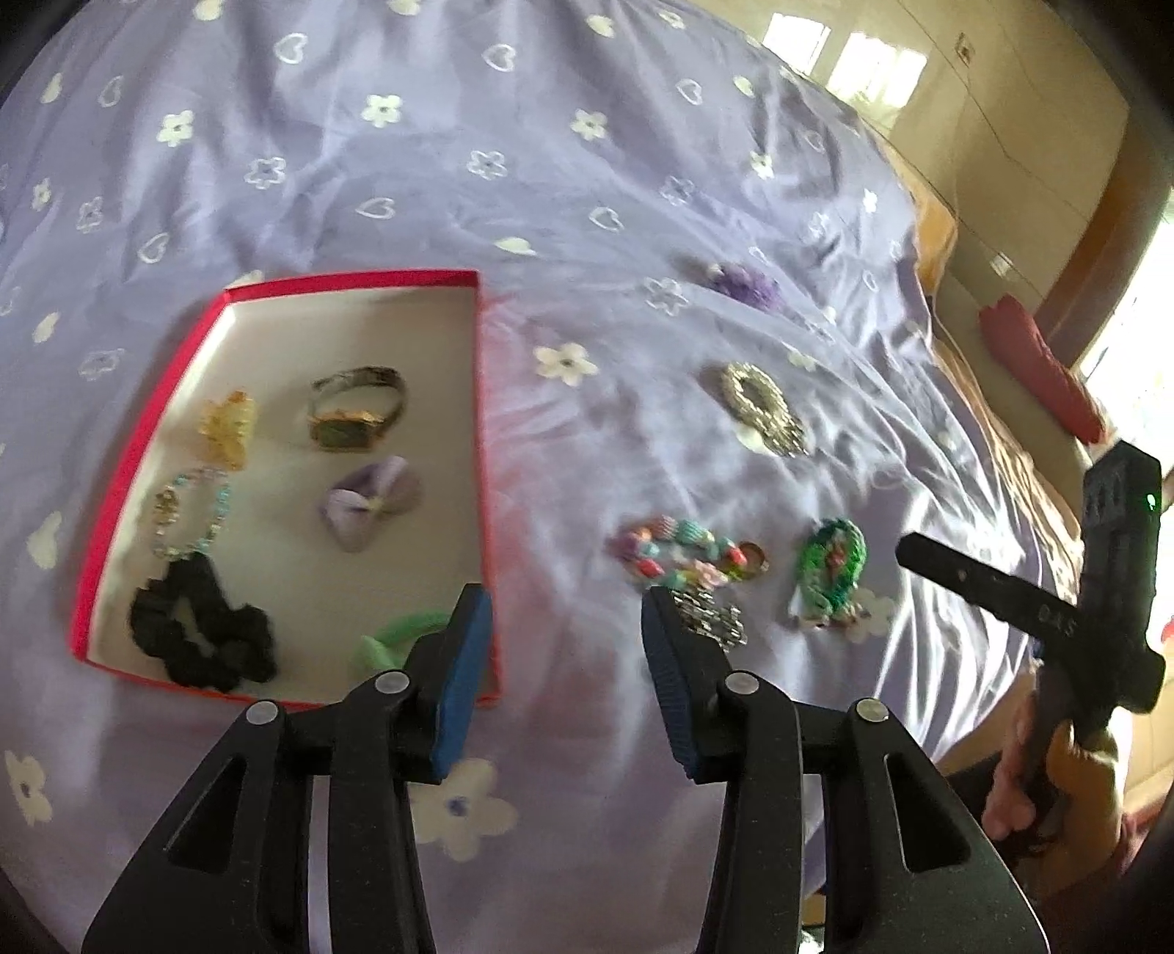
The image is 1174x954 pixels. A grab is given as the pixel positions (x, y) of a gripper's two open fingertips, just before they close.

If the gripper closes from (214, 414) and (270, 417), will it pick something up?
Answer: Yes

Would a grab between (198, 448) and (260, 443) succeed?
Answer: Yes

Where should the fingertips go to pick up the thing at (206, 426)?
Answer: [[198, 437], [269, 432]]

